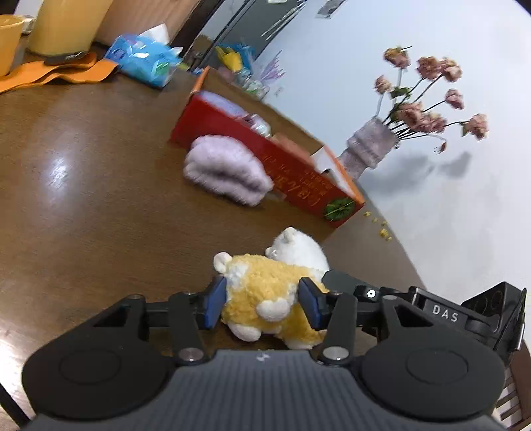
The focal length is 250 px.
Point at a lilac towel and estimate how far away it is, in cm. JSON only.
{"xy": [218, 163], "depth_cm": 24.9}
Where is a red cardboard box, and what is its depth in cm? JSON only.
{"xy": [307, 189], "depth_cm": 36.4}
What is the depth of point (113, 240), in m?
0.153
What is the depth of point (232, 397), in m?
0.044
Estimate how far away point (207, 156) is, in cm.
24.4
